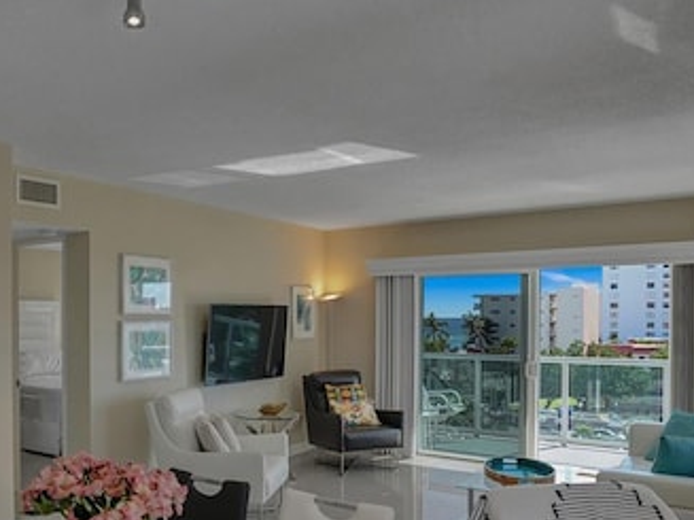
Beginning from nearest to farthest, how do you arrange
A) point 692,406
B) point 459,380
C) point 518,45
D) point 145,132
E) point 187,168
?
point 518,45, point 145,132, point 187,168, point 692,406, point 459,380

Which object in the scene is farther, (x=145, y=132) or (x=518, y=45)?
(x=145, y=132)

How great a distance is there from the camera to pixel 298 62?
2.76 m

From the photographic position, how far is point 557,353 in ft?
22.7

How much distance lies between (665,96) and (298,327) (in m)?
4.53

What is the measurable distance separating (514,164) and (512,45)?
2.01 m

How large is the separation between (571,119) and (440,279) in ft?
12.4

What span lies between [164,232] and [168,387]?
1.31 metres

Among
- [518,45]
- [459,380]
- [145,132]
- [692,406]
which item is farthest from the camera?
[459,380]

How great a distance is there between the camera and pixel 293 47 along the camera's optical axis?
2616 millimetres

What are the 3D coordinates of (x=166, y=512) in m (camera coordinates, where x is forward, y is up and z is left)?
(1.61, -0.67, 0.47)

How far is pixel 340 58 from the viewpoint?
274cm

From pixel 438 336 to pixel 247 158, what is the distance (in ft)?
12.8

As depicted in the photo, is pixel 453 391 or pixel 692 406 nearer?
pixel 692 406

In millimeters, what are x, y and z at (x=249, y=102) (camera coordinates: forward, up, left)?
(3190, 743, 485)

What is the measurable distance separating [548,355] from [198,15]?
5.57 metres

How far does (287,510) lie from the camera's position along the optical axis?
218cm

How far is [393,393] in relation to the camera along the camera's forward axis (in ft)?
24.2

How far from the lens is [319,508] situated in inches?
87.1

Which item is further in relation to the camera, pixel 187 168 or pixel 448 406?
pixel 448 406

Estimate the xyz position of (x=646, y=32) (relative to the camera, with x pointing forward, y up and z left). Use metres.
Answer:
(2.74, 0.81, -1.05)

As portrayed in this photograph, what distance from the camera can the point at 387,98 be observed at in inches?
127

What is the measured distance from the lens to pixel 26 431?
6.31m
